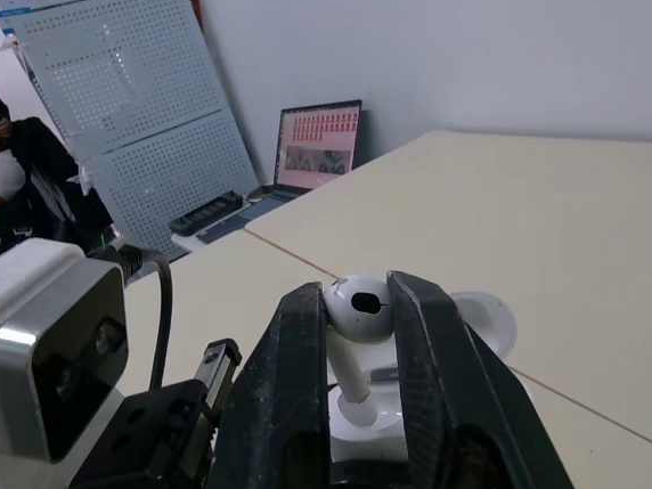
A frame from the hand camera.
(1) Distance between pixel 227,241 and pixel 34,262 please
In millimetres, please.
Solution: 530 mm
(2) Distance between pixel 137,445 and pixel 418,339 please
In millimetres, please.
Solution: 90 mm
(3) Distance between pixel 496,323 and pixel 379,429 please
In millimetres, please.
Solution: 39 mm
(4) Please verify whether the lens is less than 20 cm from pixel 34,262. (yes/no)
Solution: yes
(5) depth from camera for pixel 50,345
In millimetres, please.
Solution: 93 mm
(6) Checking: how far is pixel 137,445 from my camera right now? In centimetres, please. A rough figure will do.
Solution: 12 cm
